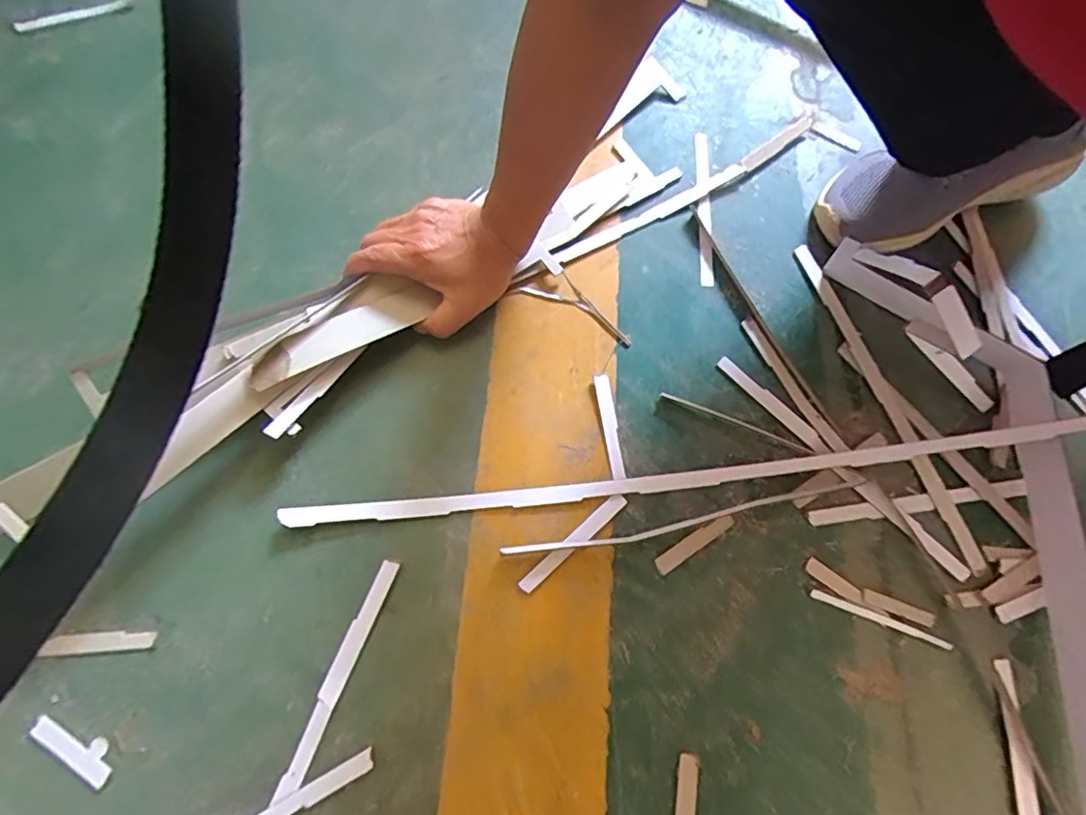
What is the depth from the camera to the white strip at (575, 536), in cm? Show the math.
Edge pixels: (522, 591), (623, 496)
Actual size parallel to the image plane ≈ 9.9 cm
Apparent size = √((623 - 522)² + (591 - 496)²) = 139 px
Focal length ≈ 580 px
Depth = focal length × actual size / apparent size = 580 × 9.9 / 139 = 41.3 cm
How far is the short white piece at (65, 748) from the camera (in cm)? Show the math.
Edge pixels: (38, 717), (110, 776)
Actual size parallel to the image plane ≈ 5.8 cm
Apparent size = √((110 - 38)² + (776 - 717)²) = 93 px
Depth = focal length × actual size / apparent size = 580 × 5.8 / 93 = 36.2 cm
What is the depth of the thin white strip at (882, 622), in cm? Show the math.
Edge pixels: (810, 592), (953, 646)
Actual size parallel to the image plane ≈ 10.7 cm
Apparent size = √((953 - 810)² + (646 - 592)²) = 153 px
Depth = focal length × actual size / apparent size = 580 × 10.7 / 153 = 40.6 cm
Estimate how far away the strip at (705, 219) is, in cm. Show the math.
Edge pixels: (701, 132), (707, 287)
Actual size parallel to the image plane ≈ 14.2 cm
Apparent size = √((707 - 701)² + (287 - 132)²) = 155 px
Depth = focal length × actual size / apparent size = 580 × 14.2 / 155 = 53.1 cm
